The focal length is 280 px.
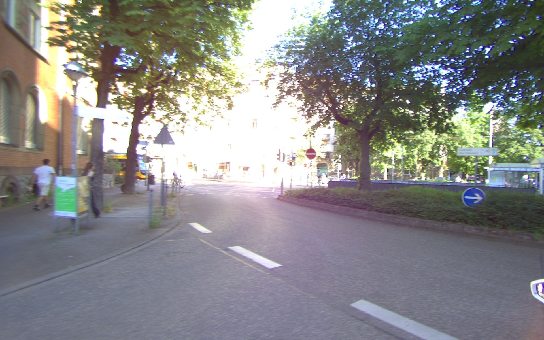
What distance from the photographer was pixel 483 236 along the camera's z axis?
7.32m

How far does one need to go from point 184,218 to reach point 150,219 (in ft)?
5.57

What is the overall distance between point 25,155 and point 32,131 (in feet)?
4.99

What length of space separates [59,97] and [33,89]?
201 centimetres

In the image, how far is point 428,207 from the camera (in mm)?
8960

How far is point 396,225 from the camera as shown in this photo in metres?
8.49

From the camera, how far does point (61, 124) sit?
1418cm

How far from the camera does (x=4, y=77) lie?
10124mm

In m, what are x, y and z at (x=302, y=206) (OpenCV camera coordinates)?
(1.29, 1.50, 12.56)

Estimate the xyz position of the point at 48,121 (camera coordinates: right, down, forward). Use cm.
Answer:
(-1067, -230, 1317)

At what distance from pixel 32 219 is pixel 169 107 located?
46.3 feet

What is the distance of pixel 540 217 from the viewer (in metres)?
7.03

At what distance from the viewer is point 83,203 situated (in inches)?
255

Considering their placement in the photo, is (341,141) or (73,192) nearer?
(73,192)

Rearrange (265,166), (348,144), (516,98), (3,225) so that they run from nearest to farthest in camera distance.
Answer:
1. (3,225)
2. (516,98)
3. (348,144)
4. (265,166)

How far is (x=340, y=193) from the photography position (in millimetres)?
12091

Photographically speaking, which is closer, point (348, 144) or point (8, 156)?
point (8, 156)

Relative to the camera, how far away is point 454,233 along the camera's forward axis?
304 inches

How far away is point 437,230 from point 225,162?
5152 centimetres

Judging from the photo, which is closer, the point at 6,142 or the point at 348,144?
the point at 6,142

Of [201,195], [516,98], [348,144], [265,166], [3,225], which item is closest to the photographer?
[3,225]

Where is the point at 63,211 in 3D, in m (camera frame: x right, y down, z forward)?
(-4.66, 0.85, 6.19)

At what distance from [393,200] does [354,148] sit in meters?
6.25
